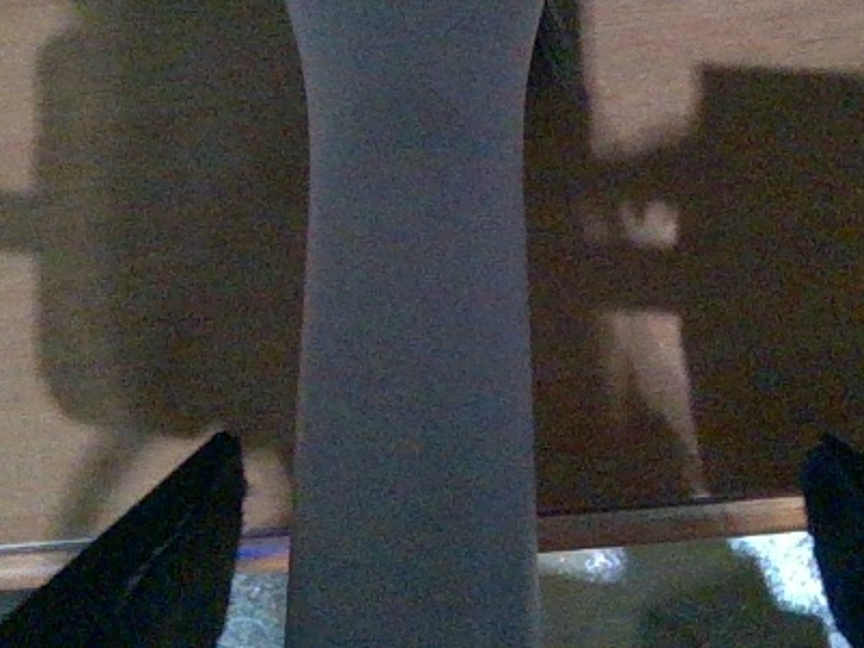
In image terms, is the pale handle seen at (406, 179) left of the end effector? yes
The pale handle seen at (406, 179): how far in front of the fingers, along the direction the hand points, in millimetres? 11
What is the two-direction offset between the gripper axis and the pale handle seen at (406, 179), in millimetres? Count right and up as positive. [-13, 32]
